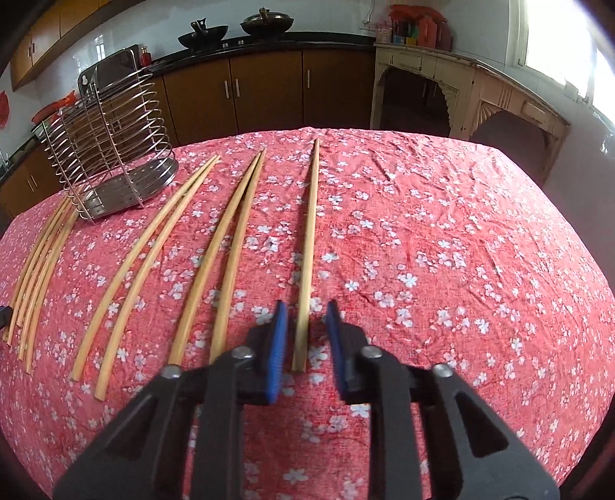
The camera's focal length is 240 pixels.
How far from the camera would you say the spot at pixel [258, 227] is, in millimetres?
176 mm

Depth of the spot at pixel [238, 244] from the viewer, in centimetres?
15.7 cm

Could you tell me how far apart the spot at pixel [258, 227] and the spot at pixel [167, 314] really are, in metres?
0.091 m

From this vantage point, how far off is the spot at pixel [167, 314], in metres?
0.127 m

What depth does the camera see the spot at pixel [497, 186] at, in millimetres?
238 mm

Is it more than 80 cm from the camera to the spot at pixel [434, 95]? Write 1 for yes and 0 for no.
1

